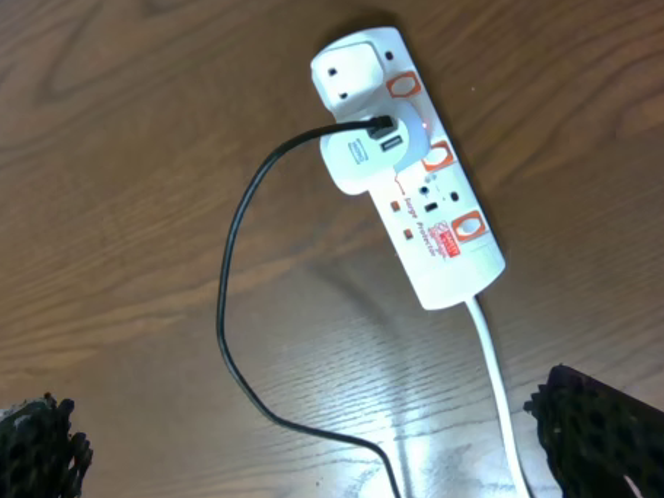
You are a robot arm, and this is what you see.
Measured from the camera, the spot at (280, 452) is 423 mm away.
The spot at (197, 312) sits 418 mm from the camera.
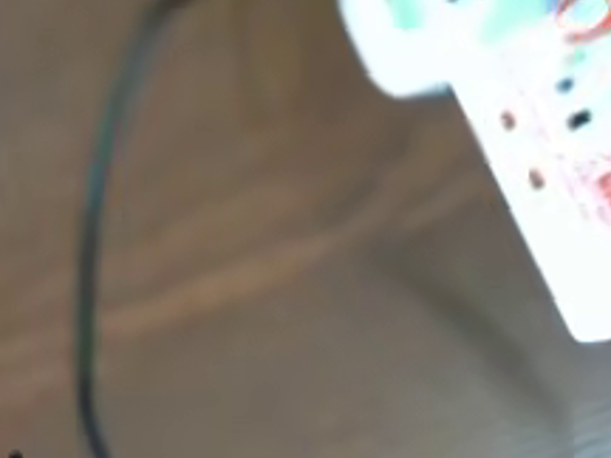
Measured from the camera, the spot at (468, 188) is 343 mm away.
The spot at (343, 267) sits 375 mm from the camera.
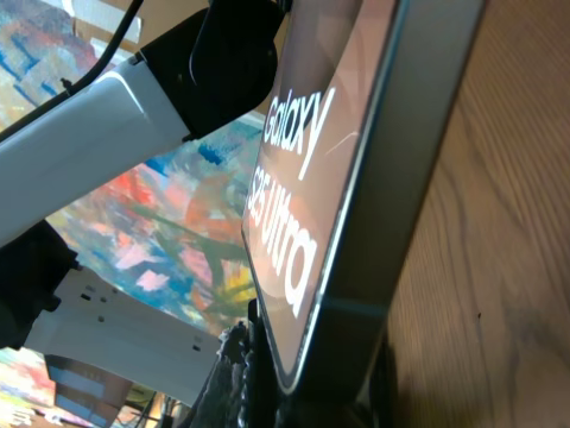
Measured from the camera, the spot at (1, 108) is 873 mm away.
The spot at (140, 240) sits 1160 mm from the camera.
